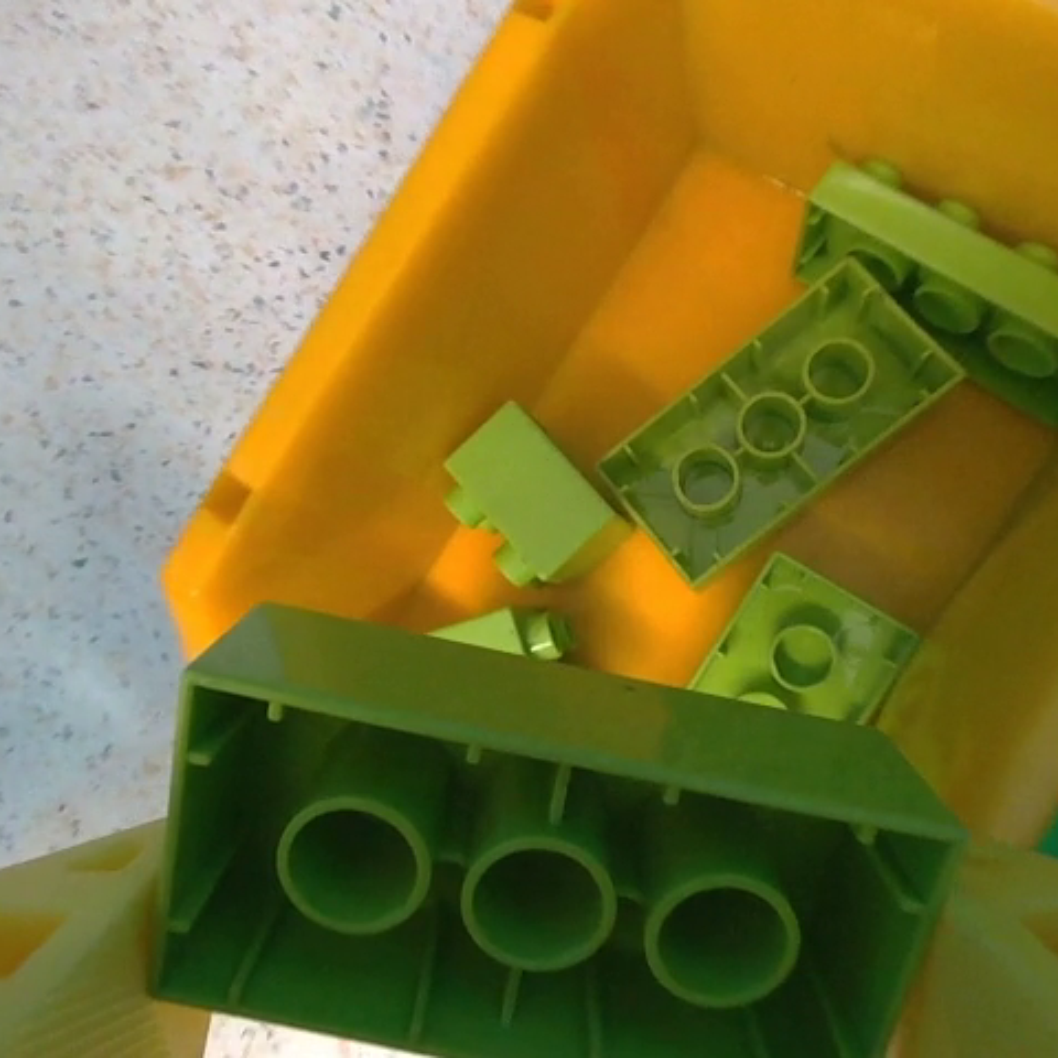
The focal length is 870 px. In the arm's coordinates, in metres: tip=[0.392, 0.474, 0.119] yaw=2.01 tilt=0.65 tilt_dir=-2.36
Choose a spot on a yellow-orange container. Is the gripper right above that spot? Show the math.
Yellow-orange container: pixel (402, 287)
Where the gripper would land: (529, 858)
Offset right in the picture ≈ -0.025 m
Offset up in the picture ≈ 0.077 m
Picture right, in the arm's axes = (cos(yaw), sin(yaw)) = (cos(2.01), sin(2.01)) = (-0.425, 0.905)
Picture up, in the arm's axes = (-sin(yaw), cos(yaw)) = (-0.905, -0.425)
Move = offset right × picture right + offset up × picture up = -0.025 × (-0.425, 0.905) + 0.077 × (-0.905, -0.425) = (-0.059, -0.055) m
New position = tip + move = (0.392, 0.474) + (-0.059, -0.055) = (0.333, 0.419) m
Length of the move = √((-0.059)² + (-0.055)²) = 0.081 m
Lined up (within 0.02 m)? 0.081 ≥ 0.02, so no
